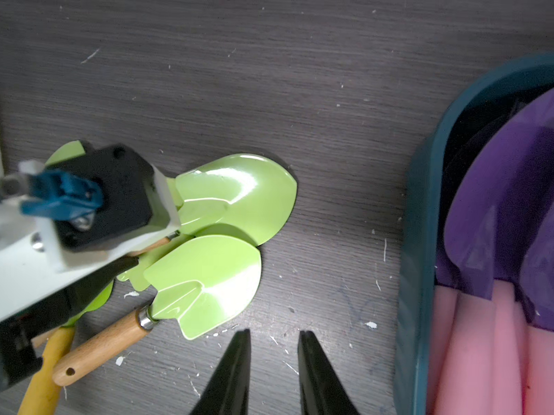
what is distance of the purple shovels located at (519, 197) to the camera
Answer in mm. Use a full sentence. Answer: Relative to the camera, the purple shovels located at (519, 197) sits at a depth of 128 mm.
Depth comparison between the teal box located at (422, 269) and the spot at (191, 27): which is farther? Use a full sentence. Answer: For the teal box located at (422, 269) versus the spot at (191, 27), the deeper object is the spot at (191, 27).
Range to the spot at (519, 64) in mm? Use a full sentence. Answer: Relative to the camera, the spot at (519, 64) sits at a depth of 107 mm.
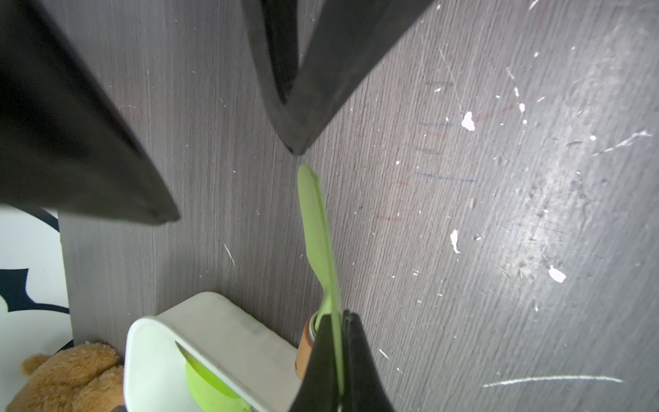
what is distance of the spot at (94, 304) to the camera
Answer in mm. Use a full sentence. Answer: Relative to the camera, the spot at (94, 304) sits at a depth of 358 mm.
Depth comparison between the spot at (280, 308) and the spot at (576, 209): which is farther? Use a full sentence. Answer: For the spot at (280, 308) versus the spot at (576, 209), the deeper object is the spot at (280, 308).
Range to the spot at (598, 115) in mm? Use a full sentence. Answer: Relative to the camera, the spot at (598, 115) sits at a depth of 125 mm.
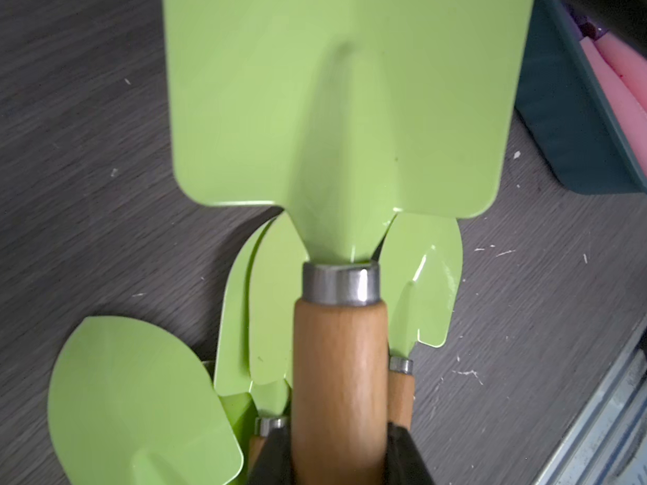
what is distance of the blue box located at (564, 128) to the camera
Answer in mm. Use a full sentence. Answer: Relative to the camera, the blue box located at (564, 128) sits at a depth of 243 mm.
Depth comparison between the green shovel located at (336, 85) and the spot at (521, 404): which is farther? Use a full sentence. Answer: For the green shovel located at (336, 85) versus the spot at (521, 404), the deeper object is the spot at (521, 404).
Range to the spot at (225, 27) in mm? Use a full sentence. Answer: Relative to the camera, the spot at (225, 27) sits at a depth of 65 mm.
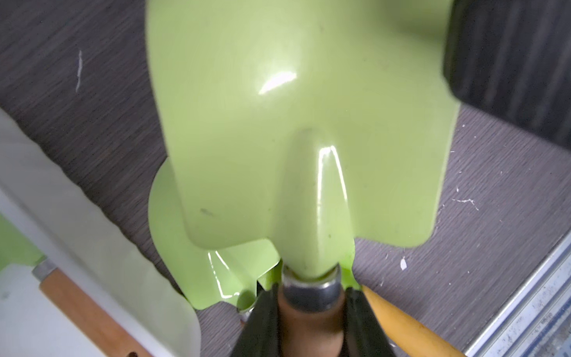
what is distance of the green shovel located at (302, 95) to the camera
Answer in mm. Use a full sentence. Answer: Relative to the camera, the green shovel located at (302, 95) sits at a depth of 53 mm.
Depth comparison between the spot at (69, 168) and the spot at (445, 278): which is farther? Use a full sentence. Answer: For the spot at (69, 168) versus the spot at (445, 278), the deeper object is the spot at (445, 278).
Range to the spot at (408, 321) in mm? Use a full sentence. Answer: Relative to the camera, the spot at (408, 321) sits at a depth of 196 mm.
